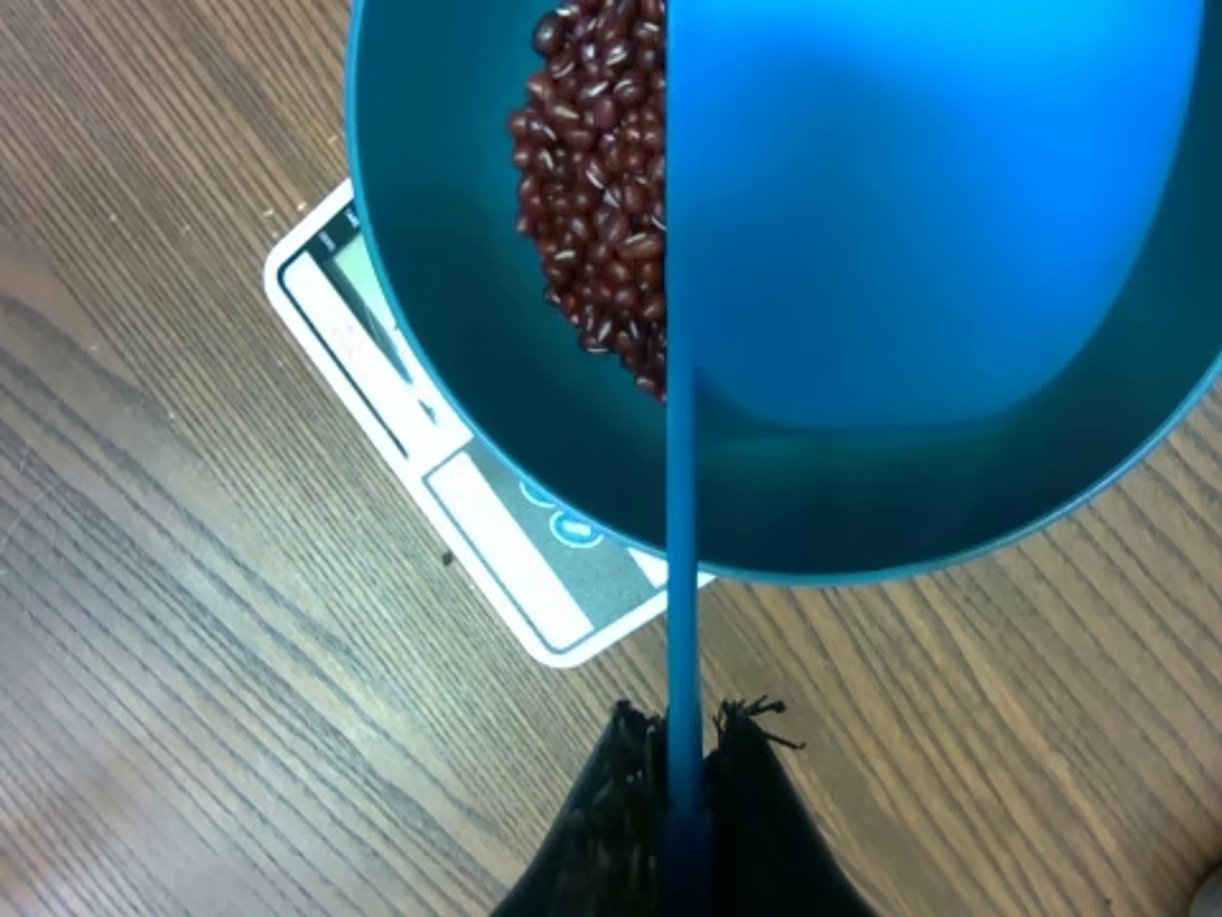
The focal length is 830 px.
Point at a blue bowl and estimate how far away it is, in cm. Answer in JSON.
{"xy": [1080, 220], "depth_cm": 16.9}
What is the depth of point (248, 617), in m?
0.27
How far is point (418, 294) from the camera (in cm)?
15.6
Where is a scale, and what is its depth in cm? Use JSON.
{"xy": [571, 584], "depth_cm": 24.3}
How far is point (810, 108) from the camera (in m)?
0.18
